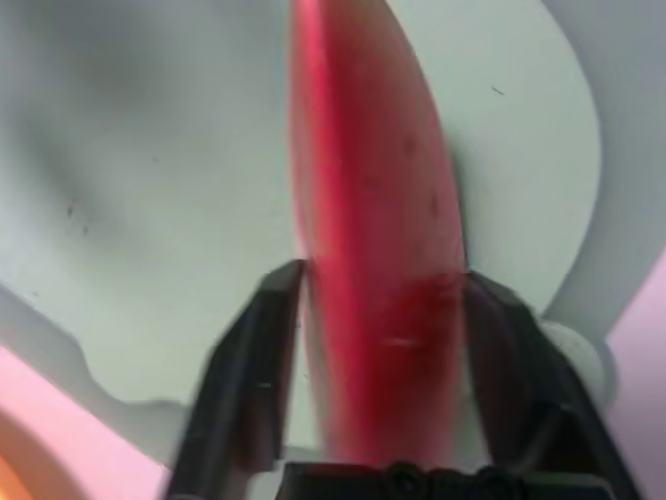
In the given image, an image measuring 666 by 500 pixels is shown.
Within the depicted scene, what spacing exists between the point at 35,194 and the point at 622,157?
0.640 feet

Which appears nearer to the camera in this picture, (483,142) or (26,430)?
(483,142)

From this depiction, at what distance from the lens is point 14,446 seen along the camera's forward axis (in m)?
0.185

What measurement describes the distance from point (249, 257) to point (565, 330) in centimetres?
10.0

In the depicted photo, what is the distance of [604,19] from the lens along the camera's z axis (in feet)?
0.383

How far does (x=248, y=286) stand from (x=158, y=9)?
3.75 inches

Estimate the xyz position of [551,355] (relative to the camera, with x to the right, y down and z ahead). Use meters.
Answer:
(0.043, 0.021, 0.087)

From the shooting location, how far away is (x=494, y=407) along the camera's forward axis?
0.304ft

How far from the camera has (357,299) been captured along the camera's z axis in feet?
0.269

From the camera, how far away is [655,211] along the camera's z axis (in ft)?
0.391

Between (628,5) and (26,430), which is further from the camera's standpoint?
(26,430)

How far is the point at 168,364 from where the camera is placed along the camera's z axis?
162 mm

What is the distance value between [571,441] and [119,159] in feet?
0.511

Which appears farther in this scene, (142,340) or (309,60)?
(142,340)

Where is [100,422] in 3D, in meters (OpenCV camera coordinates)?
(-0.091, 0.067, 0.175)

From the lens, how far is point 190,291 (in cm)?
15.6

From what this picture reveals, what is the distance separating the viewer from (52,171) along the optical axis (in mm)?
165

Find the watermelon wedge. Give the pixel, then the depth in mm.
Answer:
(377,244), 83 mm
